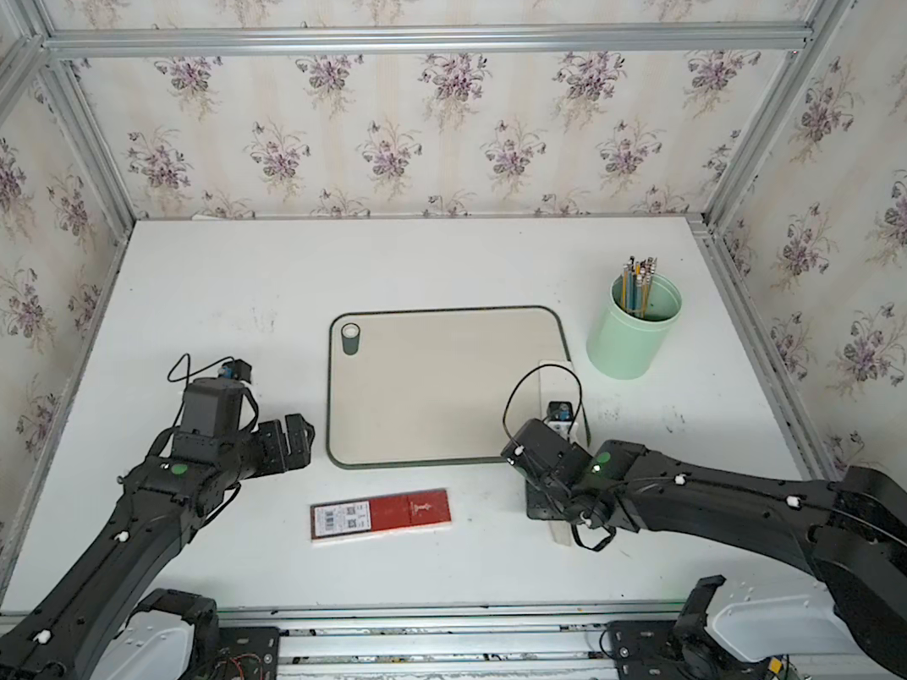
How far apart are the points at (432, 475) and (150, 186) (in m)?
0.779
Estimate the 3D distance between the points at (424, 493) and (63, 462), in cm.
53.9
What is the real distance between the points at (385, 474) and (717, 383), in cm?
55.8
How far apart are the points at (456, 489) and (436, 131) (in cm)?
62.5
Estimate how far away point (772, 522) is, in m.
0.483
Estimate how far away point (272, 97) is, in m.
1.081
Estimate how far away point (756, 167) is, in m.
1.153
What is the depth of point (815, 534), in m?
0.455
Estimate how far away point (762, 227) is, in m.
1.145
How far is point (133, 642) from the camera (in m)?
0.582
